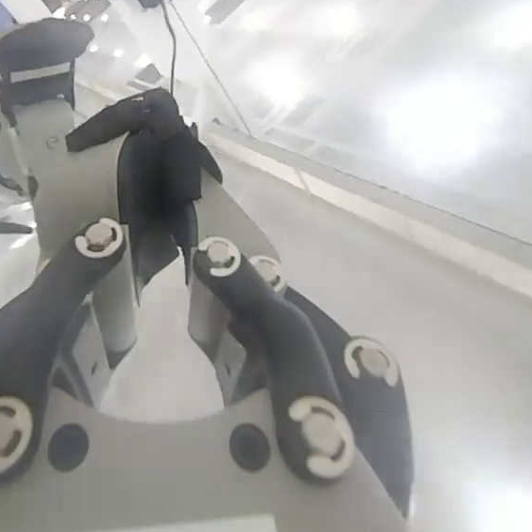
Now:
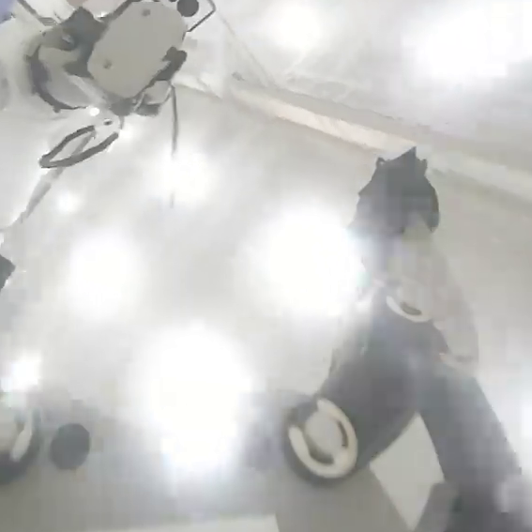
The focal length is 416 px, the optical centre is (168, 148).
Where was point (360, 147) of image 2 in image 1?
[322, 202]
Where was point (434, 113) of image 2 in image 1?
[401, 180]
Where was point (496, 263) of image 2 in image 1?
[451, 335]
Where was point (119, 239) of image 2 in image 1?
hidden
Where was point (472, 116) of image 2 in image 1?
[436, 188]
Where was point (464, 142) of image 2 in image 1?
[427, 211]
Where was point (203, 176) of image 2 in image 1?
hidden
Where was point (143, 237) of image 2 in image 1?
hidden
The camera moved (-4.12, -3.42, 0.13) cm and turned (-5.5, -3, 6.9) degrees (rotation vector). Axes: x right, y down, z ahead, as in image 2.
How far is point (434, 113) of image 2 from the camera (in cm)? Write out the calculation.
Same point in image 1: (401, 180)
Lens distortion: small
With the camera's turn undone = (401, 180) rotated by (5.5, 3, -6.9) degrees = (430, 110)
Shift in x = 430 - 434 = -4 px, too small to triangulate
Depth by eye ≈ 510.8 cm
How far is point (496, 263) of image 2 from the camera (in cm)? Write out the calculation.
Same point in image 1: (451, 335)
Lens distortion: small
With the camera's turn undone = (451, 335) rotated by (5.5, 3, -6.9) degrees = (492, 259)
Shift in x = 492 - 496 = -4 px, too small to triangulate
Depth by eye ≈ 388.4 cm
